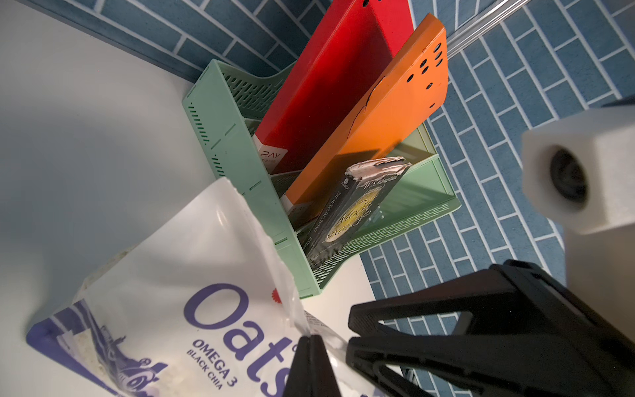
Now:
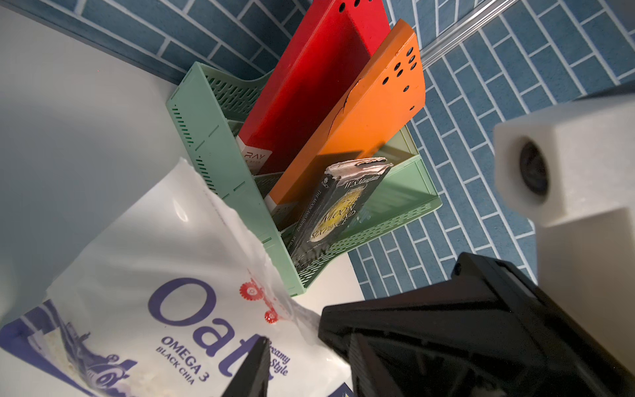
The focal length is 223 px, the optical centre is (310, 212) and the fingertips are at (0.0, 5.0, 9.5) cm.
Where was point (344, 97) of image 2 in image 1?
[366, 95]
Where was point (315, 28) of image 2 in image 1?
[337, 24]
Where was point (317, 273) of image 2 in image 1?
[331, 273]
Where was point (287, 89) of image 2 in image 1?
[306, 87]
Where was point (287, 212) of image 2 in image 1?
[302, 211]
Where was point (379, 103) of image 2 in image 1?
[401, 101]
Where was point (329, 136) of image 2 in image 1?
[350, 135]
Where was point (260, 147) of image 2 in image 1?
[276, 145]
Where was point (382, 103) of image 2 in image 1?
[405, 101]
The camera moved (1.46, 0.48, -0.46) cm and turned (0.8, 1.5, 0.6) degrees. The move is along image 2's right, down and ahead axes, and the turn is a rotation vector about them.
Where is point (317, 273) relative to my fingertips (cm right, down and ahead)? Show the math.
Match in image 1: (331, 273)
Lens distortion: small
Corrected for the turn = (331, 273) rotated by (-0.8, -1.5, -0.6) degrees = (326, 276)
Disparity in x = 326 − 317 = 9 px, too small to triangulate
Estimated depth ≈ 34.3 cm
Right of the camera ≈ 1.0 cm
Down from the camera ≈ 8.8 cm
From the fingertips = (right, down, depth) − fingertips = (1.0, 8.8, 34.3) − (0.0, 5.0, 9.5) = (1.0, 3.8, 24.8) cm
If I closed now, would that point be between the fingertips? no
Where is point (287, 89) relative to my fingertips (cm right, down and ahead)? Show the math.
Match in image 1: (306, 87)
Lens distortion: small
Corrected for the turn = (306, 87) rotated by (-0.8, -1.5, -0.6) degrees = (299, 91)
Disparity in x = 299 − 287 = 12 px
Pixels from centre = 299 − 310 = -11 px
Depth = (focal length × move right − pixels from centre × move ahead) ÷ disparity = (223 × 1.46 − (-11) × (-0.46)) ÷ 12 = (325.58 − 5.06) ÷ 12 = 320.52 ÷ 12 = 26.7 cm
Right of the camera ≈ -2.7 cm
Down from the camera ≈ -13.8 cm
From the fingertips = (right, down, depth) − fingertips = (-2.7, -13.8, 26.7) − (0.0, 5.0, 9.5) = (-2.7, -18.8, 17.2) cm
If I closed now, would that point be between the fingertips? no
